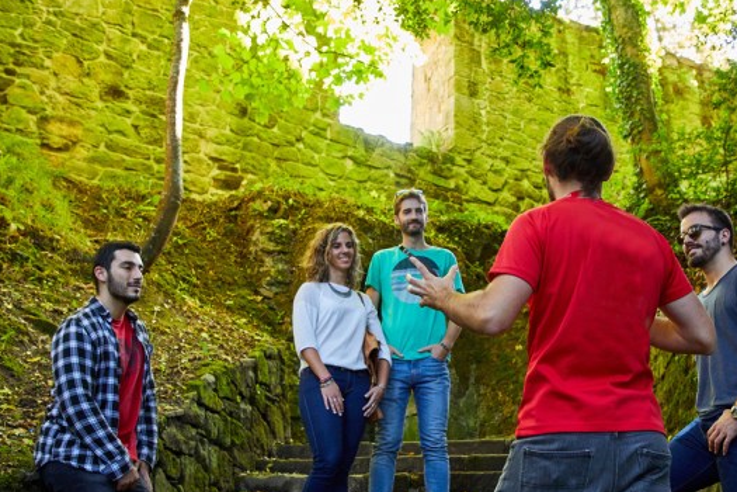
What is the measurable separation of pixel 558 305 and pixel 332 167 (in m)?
8.96

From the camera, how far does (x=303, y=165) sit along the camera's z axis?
10770 mm

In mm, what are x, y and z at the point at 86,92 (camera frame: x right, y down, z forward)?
(-3064, -1671, 9580)

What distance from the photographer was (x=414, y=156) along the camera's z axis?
38.4 ft

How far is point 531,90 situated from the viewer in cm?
1278

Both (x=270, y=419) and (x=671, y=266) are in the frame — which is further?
(x=270, y=419)

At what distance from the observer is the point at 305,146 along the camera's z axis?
10833mm

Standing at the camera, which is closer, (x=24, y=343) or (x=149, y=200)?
(x=24, y=343)

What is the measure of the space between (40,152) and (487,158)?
6.08 meters

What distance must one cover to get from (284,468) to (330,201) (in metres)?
3.65

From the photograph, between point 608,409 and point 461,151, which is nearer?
point 608,409

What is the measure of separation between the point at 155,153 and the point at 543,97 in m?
6.25

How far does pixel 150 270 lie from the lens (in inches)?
309

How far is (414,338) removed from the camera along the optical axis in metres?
4.48

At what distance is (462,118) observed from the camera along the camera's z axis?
12.3 metres

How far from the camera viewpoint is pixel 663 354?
6076 millimetres

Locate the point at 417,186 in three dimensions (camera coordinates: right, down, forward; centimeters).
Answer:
(64, -77, 1127)

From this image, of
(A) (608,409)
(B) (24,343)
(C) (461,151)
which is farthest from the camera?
(C) (461,151)

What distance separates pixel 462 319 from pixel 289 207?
23.2 ft

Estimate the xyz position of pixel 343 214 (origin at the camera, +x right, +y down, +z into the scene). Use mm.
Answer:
(-256, -322, 8862)

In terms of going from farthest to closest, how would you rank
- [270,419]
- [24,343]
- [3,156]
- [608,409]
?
[3,156], [270,419], [24,343], [608,409]

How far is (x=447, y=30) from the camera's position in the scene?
838 cm

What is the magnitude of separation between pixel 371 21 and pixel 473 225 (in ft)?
8.95
